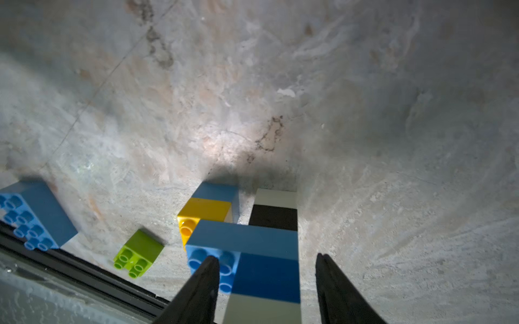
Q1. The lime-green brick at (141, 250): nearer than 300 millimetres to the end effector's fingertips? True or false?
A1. true

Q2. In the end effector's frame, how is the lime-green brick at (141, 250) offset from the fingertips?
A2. left 125 millimetres, down 70 millimetres, forward 62 millimetres

